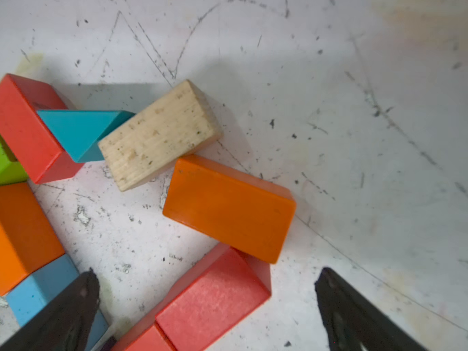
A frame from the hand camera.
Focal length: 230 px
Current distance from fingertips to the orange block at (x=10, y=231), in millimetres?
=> 135 mm
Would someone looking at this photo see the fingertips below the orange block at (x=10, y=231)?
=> Yes
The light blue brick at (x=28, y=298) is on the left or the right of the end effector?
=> Left
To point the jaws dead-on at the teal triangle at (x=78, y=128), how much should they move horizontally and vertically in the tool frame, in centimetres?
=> 7.1 cm to the left, 4.2 cm up
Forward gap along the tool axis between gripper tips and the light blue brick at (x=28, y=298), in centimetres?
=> 2.7 cm
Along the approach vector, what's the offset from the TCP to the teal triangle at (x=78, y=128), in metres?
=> 0.057 m
